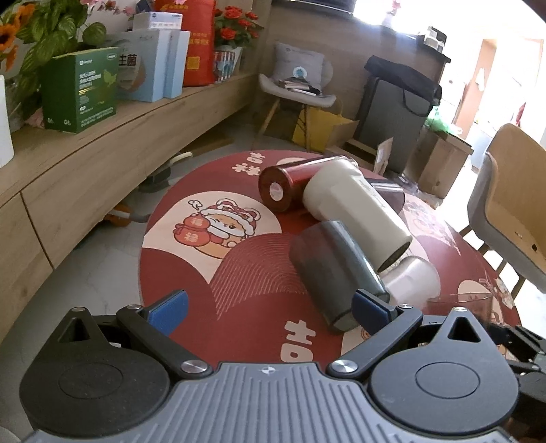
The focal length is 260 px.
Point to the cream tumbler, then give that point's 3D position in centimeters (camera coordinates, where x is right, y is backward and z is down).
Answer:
(355, 218), at (9.6, -27.5, -1.4)

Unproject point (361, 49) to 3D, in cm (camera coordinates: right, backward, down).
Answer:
(63.6, -134.1, -125.8)

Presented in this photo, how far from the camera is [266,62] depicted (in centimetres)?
152.2

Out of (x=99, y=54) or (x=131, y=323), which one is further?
(x=99, y=54)

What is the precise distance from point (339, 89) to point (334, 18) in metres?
0.554

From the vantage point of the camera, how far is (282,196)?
32.7 cm

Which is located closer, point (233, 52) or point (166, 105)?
point (166, 105)

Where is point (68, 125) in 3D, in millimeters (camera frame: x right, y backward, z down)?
(-462, -409, -242)

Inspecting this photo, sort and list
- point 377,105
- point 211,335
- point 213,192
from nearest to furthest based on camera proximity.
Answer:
point 211,335
point 213,192
point 377,105

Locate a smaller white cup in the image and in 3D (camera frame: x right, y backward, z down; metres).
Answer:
(415,281), at (0.145, -0.220, 0.050)

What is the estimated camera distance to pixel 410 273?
0.227m

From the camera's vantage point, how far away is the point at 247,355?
0.623 feet

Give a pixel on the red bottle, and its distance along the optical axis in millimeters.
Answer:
[283,186], 318 millimeters

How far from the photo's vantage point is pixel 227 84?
3.678 feet

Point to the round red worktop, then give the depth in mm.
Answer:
[239, 307], 224 mm

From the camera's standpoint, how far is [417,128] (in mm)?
1413

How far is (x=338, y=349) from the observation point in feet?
0.685

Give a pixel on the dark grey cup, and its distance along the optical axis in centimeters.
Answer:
(333, 269), 20.8 centimeters

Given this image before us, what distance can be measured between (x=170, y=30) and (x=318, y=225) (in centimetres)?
74.9

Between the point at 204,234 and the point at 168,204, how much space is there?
7.2 cm

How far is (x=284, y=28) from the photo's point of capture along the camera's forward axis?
1385 mm

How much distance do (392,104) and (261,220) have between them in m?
1.543
